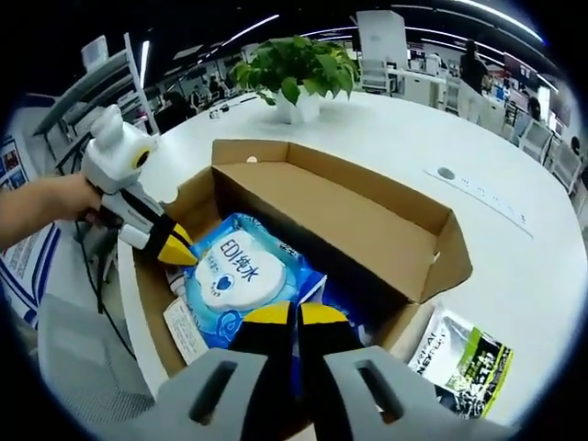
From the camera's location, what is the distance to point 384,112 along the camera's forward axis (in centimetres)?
56.1

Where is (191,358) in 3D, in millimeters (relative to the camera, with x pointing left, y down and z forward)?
(81, 111, 105)

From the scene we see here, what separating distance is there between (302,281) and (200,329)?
0.319ft

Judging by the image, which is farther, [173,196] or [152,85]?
[152,85]

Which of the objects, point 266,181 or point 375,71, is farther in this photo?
point 375,71

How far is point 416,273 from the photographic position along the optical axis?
0.118 metres

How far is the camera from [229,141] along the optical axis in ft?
0.879

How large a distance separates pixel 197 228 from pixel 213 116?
0.917 meters

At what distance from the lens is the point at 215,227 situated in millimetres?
297

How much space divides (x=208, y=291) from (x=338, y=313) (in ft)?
0.376

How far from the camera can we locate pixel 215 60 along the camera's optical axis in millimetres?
4163

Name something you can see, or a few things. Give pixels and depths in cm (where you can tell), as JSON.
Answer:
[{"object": "potted plant", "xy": [296, 73], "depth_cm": 41.0}, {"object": "box", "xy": [303, 230], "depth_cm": 15.1}, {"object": "table", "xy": [514, 239]}, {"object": "lid", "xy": [349, 216], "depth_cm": 18.6}]

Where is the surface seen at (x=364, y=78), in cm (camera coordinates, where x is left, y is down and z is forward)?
(-110.0, -219.3, 234.5)

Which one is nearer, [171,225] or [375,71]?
[171,225]

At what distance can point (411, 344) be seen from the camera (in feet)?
0.439

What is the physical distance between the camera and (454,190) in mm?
259

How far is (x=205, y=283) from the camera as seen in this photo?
0.510 ft

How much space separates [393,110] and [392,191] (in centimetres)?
55.1
